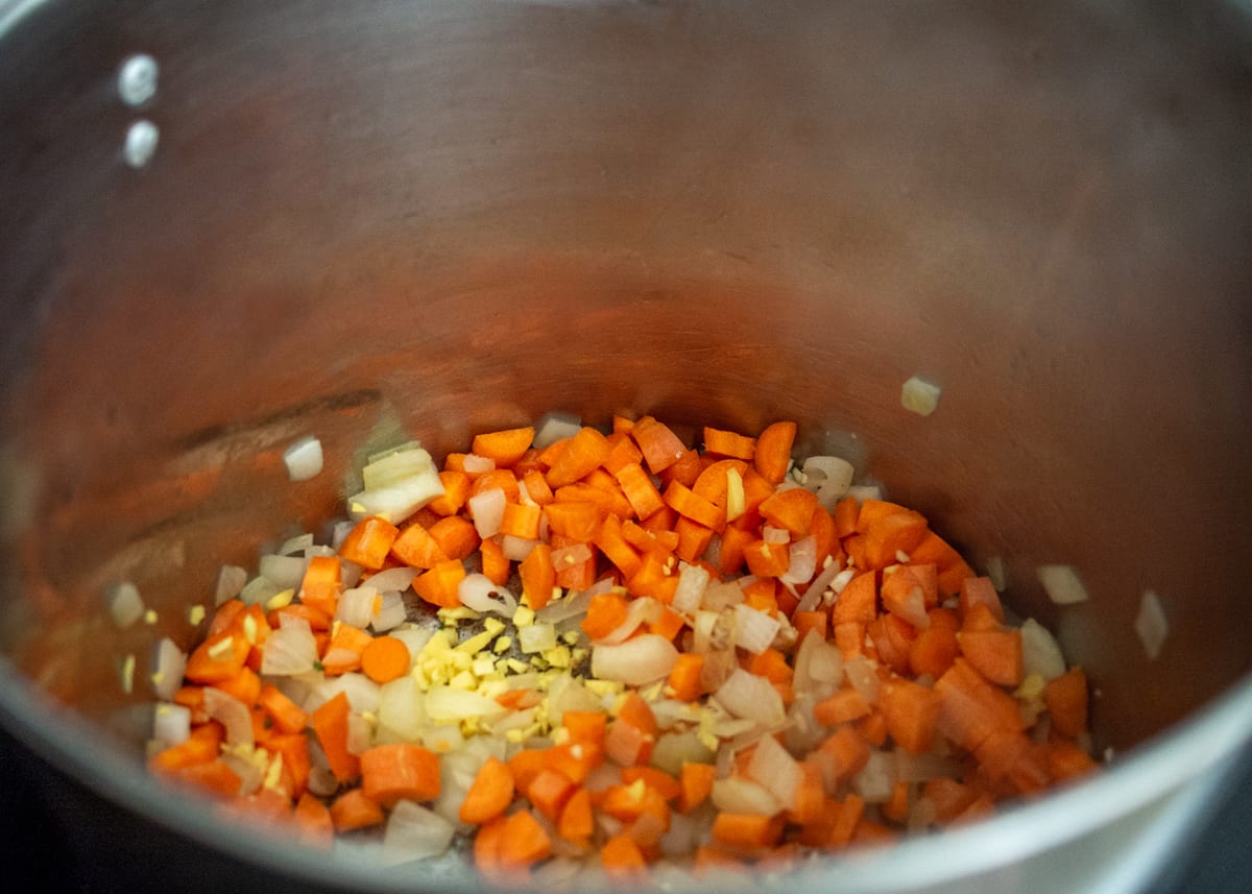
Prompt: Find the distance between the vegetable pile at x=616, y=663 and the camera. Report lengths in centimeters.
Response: 43.0

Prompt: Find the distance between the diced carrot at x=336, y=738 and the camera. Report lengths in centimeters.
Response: 41.3

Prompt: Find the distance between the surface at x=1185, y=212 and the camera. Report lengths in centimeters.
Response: 38.0

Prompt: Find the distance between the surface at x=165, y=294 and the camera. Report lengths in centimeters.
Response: 39.4

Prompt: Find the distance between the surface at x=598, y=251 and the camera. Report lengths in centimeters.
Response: 44.5

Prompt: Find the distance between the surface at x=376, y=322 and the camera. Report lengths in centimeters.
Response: 44.1

